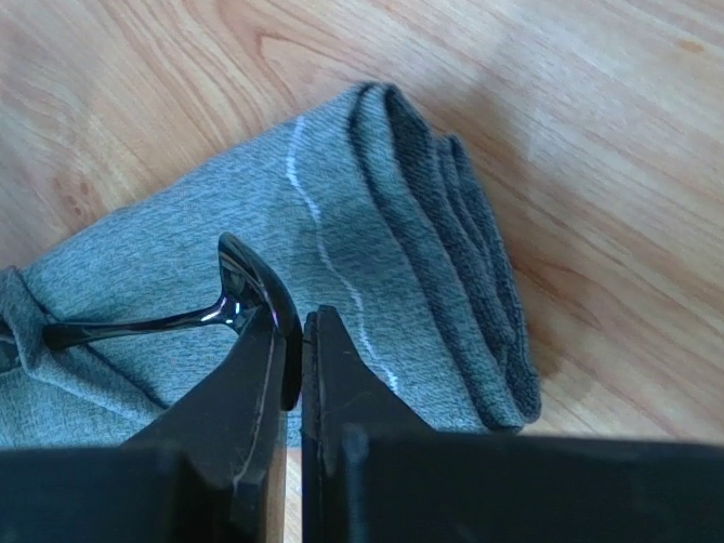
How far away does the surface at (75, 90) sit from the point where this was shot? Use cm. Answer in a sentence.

Relative to the camera, the surface at (75, 90) sits at a depth of 26.5 cm.

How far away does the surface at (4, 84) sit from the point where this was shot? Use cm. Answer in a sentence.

Relative to the camera, the surface at (4, 84) sits at a depth of 29.1 cm.

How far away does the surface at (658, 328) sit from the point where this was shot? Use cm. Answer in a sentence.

Relative to the camera, the surface at (658, 328) sits at a depth of 17.0 cm.

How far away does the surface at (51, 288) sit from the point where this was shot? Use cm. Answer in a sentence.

Relative to the camera, the surface at (51, 288) sits at a depth of 27.6 cm.

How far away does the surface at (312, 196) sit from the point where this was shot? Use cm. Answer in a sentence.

Relative to the camera, the surface at (312, 196) sits at a depth of 18.6 cm.

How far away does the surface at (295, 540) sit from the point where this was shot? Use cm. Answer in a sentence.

Relative to the camera, the surface at (295, 540) sits at a depth of 12.3 cm.

